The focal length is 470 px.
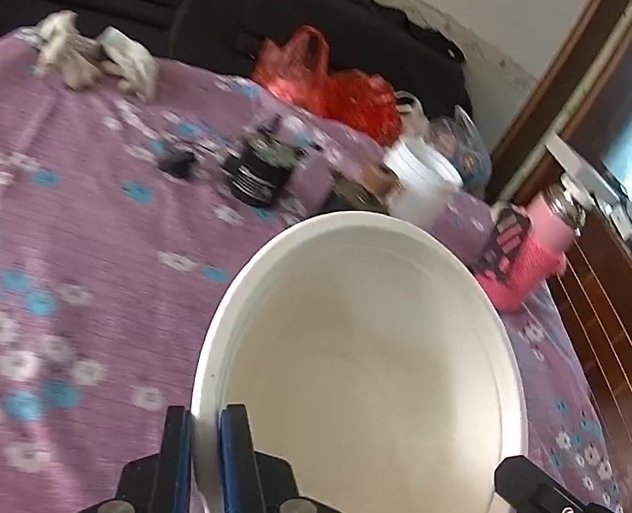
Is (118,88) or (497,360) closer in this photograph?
(497,360)

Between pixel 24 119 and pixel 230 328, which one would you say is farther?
pixel 24 119

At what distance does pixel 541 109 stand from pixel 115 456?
1.846 m

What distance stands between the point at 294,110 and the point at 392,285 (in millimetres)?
526

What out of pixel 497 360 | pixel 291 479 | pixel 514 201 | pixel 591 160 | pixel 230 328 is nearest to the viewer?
pixel 291 479

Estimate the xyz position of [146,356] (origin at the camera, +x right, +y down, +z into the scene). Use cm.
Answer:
(-10.8, 6.4, 28.2)

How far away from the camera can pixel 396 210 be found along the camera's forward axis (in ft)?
1.641

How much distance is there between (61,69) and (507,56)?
71.49 inches

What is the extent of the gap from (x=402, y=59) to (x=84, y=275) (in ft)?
4.671

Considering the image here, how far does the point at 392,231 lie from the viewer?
0.177m

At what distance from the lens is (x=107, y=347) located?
270 millimetres

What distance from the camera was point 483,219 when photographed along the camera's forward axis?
2.521 ft

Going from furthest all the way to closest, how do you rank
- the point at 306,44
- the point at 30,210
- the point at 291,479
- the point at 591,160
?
the point at 591,160
the point at 306,44
the point at 30,210
the point at 291,479

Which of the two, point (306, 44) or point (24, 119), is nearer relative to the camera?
point (24, 119)

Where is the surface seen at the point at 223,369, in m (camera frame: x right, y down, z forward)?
(-0.024, 0.030, 0.120)

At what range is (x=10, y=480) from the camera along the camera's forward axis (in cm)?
18.1

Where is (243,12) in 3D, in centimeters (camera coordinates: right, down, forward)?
(-18.3, -75.2, 129.2)

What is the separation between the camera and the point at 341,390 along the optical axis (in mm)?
179

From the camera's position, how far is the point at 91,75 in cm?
48.6

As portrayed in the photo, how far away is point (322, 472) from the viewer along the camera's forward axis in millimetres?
166

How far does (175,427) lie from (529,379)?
1.645 feet

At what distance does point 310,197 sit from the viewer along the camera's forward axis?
0.518 m
